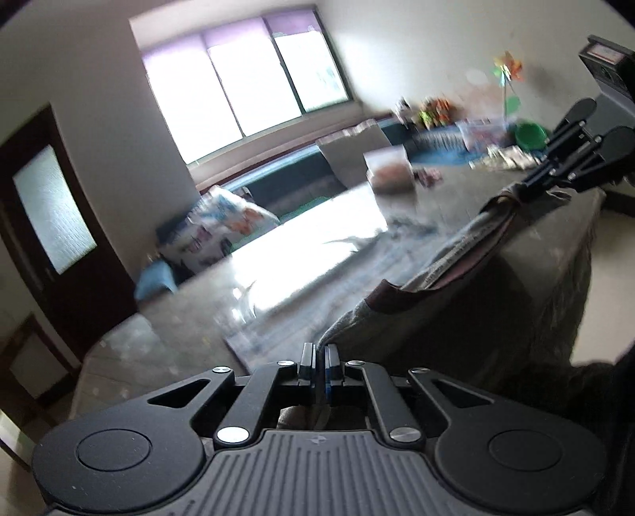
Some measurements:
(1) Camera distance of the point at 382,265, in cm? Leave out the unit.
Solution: 47.8
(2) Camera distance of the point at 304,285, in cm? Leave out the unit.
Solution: 51.4
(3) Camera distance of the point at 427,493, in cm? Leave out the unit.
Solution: 4.3
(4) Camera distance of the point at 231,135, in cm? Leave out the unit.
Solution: 260.5
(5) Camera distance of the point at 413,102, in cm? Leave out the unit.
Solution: 235.7
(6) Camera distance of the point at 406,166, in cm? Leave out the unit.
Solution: 75.3
